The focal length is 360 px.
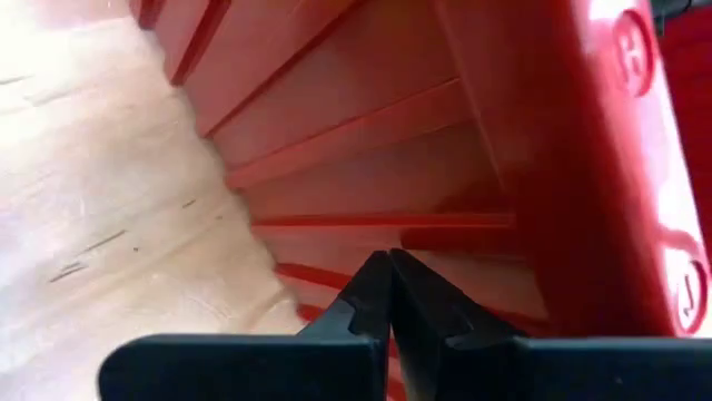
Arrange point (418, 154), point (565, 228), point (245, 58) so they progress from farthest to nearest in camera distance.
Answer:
point (245, 58)
point (418, 154)
point (565, 228)

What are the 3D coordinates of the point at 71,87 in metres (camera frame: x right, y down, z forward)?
(-0.135, -0.055, 0.168)

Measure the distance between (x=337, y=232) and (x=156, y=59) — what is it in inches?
5.61

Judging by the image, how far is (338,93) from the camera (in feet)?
0.33

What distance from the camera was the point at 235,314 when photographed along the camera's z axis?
206mm

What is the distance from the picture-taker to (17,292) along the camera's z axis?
156 mm

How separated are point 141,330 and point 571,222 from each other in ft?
0.65

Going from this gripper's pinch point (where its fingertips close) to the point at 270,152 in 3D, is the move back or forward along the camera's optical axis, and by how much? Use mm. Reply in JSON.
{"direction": "forward", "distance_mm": 41}

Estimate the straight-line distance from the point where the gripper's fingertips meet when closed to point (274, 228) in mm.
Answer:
88

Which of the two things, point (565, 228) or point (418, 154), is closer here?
point (565, 228)

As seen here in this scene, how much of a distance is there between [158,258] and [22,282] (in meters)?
0.05

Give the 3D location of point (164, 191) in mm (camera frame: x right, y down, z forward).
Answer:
(-102, -7, 188)

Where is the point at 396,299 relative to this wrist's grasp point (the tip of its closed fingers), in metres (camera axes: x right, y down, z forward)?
(-0.001, 0.004, -0.024)

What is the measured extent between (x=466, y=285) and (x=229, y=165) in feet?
0.49

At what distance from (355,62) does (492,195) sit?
0.05 meters

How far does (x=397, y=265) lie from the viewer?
0.09 meters

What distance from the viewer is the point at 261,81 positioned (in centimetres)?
12.5

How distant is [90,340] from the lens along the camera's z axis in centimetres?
16.9

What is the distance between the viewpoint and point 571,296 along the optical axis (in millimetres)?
68

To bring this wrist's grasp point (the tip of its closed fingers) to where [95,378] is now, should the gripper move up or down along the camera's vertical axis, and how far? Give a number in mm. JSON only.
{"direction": "down", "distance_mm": 64}

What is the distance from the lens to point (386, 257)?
9.6cm

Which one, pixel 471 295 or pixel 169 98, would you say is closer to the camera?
pixel 471 295

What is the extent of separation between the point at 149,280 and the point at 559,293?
18.6 cm

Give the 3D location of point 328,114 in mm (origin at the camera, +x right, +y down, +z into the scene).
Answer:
(-9, -27, 109)

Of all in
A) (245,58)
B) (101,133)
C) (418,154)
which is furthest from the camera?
(101,133)

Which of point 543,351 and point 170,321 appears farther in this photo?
point 170,321

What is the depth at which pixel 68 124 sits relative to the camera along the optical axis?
167mm
